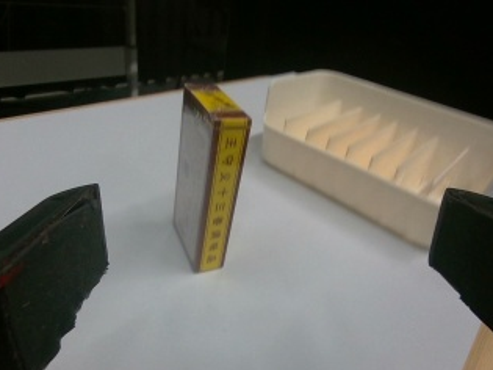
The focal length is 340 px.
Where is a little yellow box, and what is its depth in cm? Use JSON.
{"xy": [215, 119], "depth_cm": 19.1}
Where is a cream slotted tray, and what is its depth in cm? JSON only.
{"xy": [381, 146], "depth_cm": 42.2}
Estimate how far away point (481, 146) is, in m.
0.353
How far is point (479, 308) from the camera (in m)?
0.077
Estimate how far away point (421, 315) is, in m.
0.255
